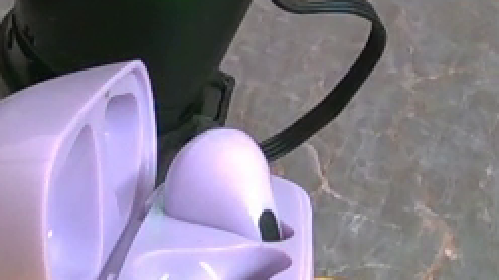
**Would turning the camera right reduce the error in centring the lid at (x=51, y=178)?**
no

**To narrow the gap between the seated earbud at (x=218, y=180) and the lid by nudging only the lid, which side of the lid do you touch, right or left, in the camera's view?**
left

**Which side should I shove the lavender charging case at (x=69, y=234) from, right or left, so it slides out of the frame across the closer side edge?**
right

